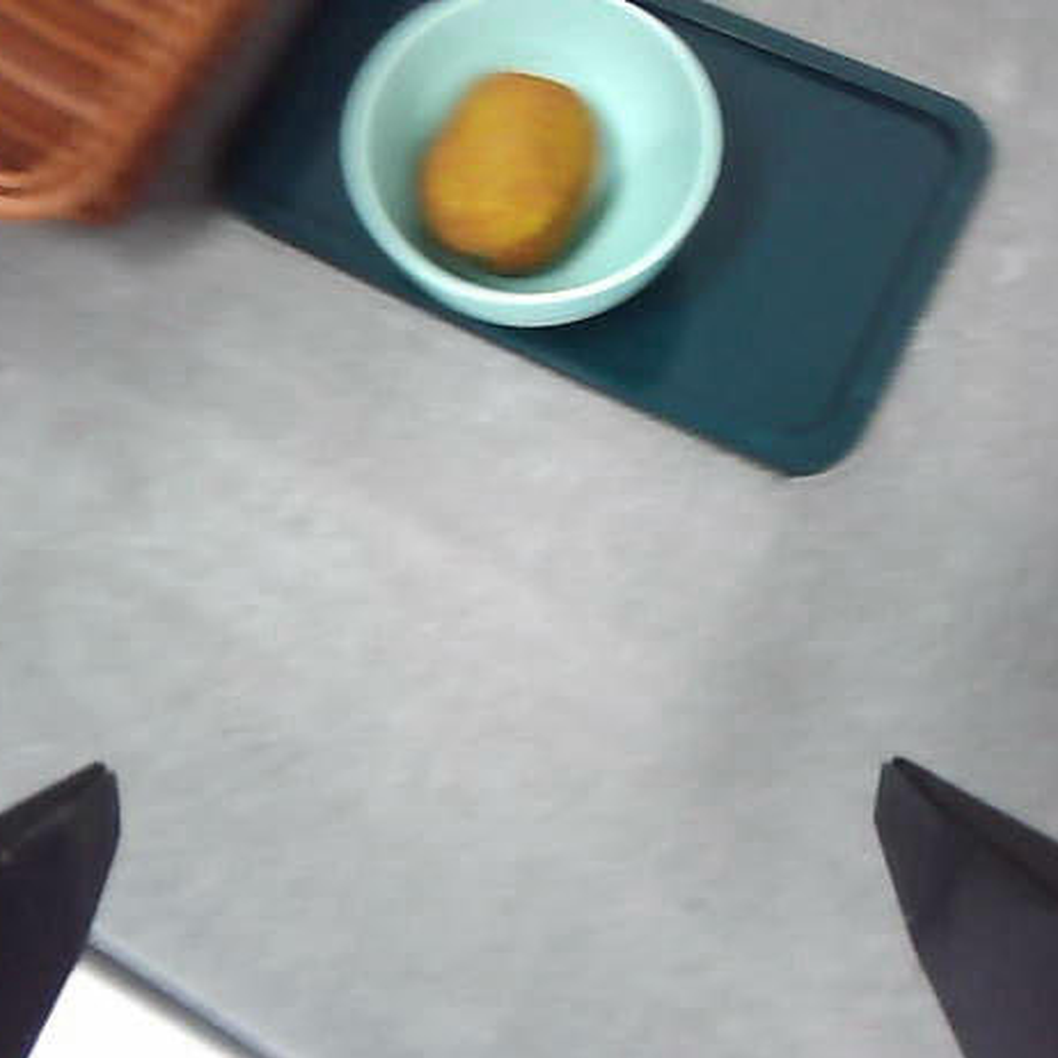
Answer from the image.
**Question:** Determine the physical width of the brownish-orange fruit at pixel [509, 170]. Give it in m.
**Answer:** Probably around 0.060 metres.

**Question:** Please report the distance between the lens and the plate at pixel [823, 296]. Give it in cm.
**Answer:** Its depth is about 38.2 centimetres.

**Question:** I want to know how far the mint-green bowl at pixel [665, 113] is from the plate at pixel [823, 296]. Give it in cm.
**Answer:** Around 8.8 centimetres.

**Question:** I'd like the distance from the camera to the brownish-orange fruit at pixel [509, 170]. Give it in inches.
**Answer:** It's about 13.9 inches away.

